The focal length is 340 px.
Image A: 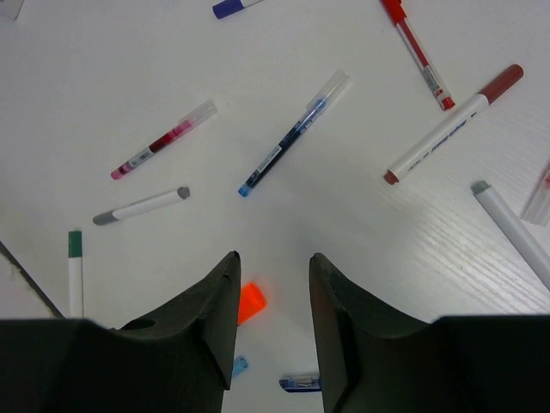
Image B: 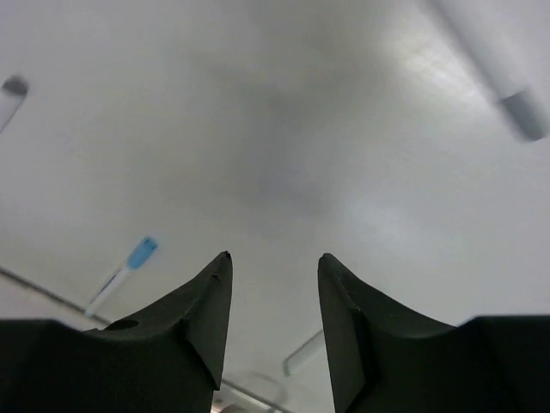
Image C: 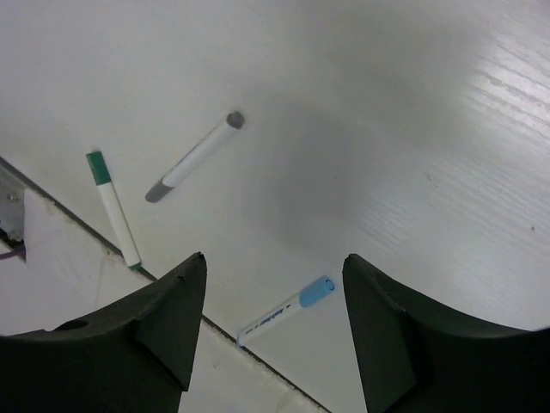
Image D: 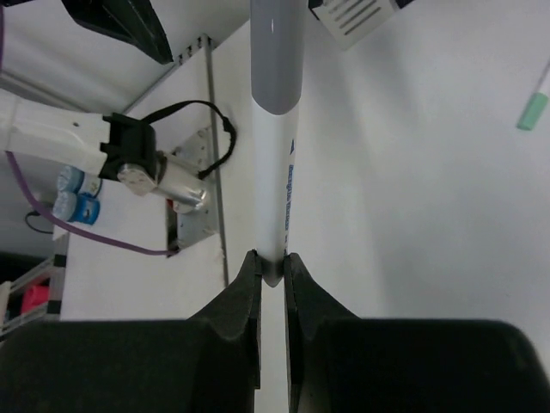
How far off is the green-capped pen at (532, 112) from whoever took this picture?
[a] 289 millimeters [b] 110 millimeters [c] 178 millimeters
a
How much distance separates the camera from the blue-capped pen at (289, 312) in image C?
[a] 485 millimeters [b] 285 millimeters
b
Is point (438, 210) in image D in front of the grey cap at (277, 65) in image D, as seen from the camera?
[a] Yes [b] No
b
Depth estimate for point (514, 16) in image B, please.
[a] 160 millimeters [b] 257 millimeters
a
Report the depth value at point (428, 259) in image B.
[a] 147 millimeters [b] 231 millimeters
b
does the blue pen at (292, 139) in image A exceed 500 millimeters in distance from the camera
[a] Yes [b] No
b
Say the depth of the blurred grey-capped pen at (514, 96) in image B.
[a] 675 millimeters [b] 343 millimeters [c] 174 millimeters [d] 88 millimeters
c
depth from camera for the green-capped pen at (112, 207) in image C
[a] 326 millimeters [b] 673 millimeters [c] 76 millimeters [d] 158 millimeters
a
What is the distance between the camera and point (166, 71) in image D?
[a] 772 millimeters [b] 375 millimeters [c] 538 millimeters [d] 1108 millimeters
a
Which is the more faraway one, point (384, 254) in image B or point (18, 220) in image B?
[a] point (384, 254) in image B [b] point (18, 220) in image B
b
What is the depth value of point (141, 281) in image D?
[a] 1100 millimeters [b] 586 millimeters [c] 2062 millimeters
b
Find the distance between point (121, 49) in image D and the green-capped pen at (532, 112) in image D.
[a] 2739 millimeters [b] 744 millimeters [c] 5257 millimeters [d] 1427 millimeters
b
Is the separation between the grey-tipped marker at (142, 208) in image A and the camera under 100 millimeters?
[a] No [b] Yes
a
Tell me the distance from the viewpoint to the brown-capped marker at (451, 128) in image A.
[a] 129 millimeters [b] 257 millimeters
b
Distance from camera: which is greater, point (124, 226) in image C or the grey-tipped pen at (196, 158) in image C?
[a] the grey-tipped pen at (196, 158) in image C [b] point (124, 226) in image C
b
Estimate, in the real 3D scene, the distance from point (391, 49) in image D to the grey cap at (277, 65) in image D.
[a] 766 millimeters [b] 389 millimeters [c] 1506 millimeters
b
